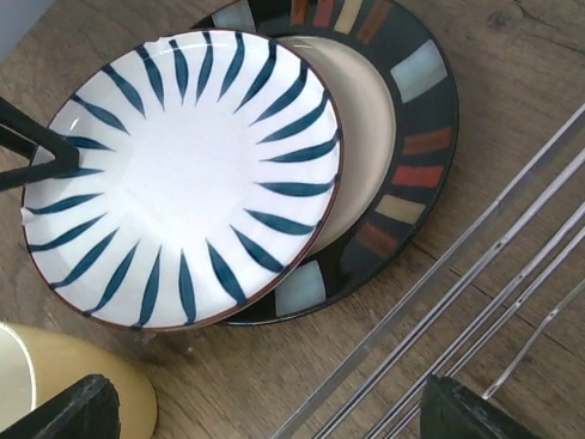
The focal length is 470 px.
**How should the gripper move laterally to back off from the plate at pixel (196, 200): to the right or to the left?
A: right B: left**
A

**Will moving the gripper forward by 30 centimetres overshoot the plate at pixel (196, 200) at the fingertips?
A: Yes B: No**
A

